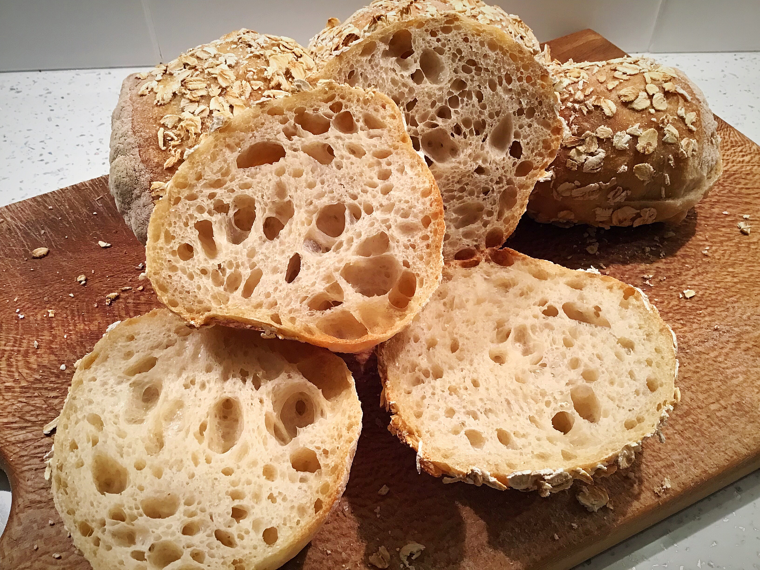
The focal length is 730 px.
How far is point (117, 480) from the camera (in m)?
0.218
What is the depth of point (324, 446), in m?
0.214
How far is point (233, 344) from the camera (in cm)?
22.7
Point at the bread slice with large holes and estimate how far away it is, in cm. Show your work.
Position in the image: (528, 374)
Edges: (385, 386), (676, 363)
Size in the image = sqrt((676 - 385)**2 + (386 - 363)**2) = 292 px
True size ~ 9.3 cm
Depth = focal length * true size / size in the image = 730 * 9.3 / 292 = 23.3 cm
